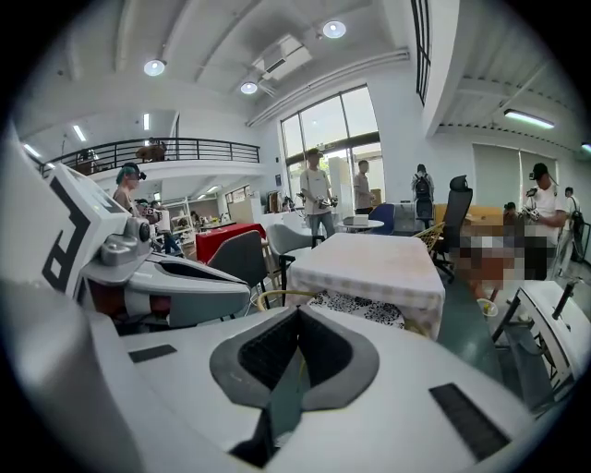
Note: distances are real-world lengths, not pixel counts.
What is the Euclidean distance between the point at column 287, row 202 and the point at column 357, row 158? -> 2.77 meters
Out of the point at column 380, row 190 and the point at column 357, row 158, which one is the farther away? -> the point at column 357, row 158
Distance of the point at column 276, row 198 relative to the point at column 380, row 190? -> 3.47 meters
What's the as-the-crow-flies distance from the point at column 289, row 246 to the point at column 217, row 126? -> 5.81 meters
Need depth of the point at column 289, row 246 from the camera. -> 1.17 meters
Along the viewing direction, how far away is the point at column 287, row 202? -> 4.95 meters
Give the depth of the point at column 272, row 267 relative to the camera. -> 1.13 meters
